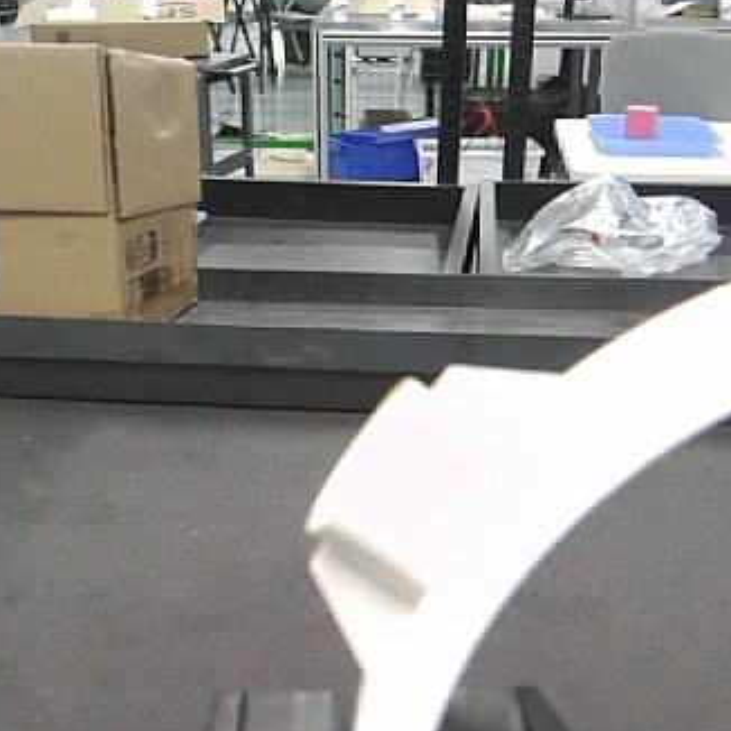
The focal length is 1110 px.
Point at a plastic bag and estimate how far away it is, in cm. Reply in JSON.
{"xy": [613, 225], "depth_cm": 155.2}
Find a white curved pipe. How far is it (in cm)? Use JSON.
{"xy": [669, 373], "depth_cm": 8.9}
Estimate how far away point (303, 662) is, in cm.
65.2
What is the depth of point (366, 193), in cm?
172.4
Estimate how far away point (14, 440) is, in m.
0.900
